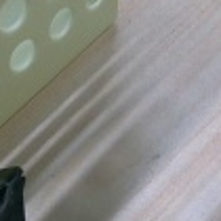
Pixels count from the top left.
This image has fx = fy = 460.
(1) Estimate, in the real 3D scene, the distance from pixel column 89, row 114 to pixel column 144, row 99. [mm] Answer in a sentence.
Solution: I'd say 18mm.
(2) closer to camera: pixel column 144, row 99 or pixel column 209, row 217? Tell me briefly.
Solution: Closer: pixel column 209, row 217
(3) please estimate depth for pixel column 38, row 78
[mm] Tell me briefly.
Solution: Roughly 142mm from the viewpoint.
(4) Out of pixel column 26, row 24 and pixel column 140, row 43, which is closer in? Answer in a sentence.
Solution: Pixel column 26, row 24 is closer to the camera.
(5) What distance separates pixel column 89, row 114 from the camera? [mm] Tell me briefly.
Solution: Roughly 145mm.
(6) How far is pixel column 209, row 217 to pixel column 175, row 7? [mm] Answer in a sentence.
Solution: I'd say 80mm.
